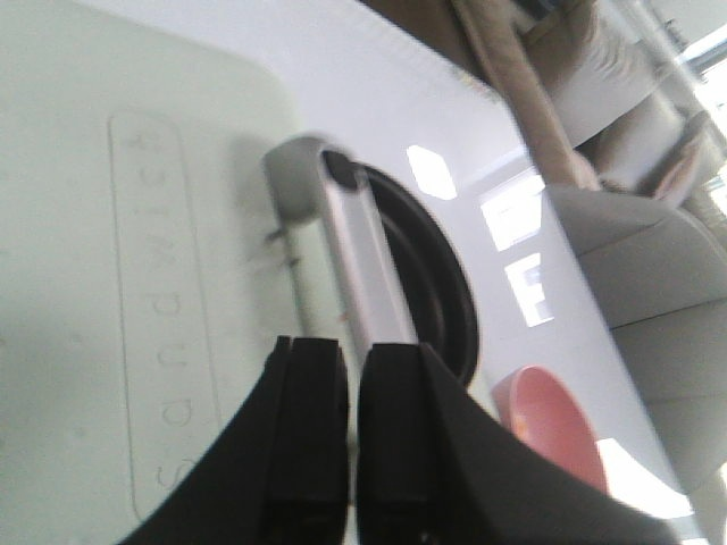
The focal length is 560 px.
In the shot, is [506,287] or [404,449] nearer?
[404,449]

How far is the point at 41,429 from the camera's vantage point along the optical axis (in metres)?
0.151

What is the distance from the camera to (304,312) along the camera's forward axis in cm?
21.2

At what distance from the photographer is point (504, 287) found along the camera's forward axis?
0.638 m

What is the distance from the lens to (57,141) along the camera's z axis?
0.606 feet

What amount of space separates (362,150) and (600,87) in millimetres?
1694

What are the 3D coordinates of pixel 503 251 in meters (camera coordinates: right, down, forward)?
(0.169, 0.005, 0.678)

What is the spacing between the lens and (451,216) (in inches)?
24.30

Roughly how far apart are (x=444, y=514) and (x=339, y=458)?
0.016 metres

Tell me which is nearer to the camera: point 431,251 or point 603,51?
point 431,251

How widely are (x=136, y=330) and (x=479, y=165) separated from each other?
62.6 centimetres

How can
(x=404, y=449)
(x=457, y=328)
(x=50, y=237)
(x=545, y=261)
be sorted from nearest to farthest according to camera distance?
(x=404, y=449)
(x=50, y=237)
(x=457, y=328)
(x=545, y=261)

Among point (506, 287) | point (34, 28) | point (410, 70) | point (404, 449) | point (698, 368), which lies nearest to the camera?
point (404, 449)

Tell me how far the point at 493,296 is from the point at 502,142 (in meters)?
0.332

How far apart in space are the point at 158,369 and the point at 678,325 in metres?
0.889

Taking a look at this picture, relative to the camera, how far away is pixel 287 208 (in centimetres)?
22.8

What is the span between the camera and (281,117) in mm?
248

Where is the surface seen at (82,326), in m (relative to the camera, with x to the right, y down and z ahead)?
(-0.084, 0.024, 0.167)

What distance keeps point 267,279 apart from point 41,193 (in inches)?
3.08

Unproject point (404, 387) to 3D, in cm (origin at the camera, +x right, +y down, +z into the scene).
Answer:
(0.7, 2.5, 10.0)

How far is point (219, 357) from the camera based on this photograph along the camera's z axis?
0.611ft

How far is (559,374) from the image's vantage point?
643mm
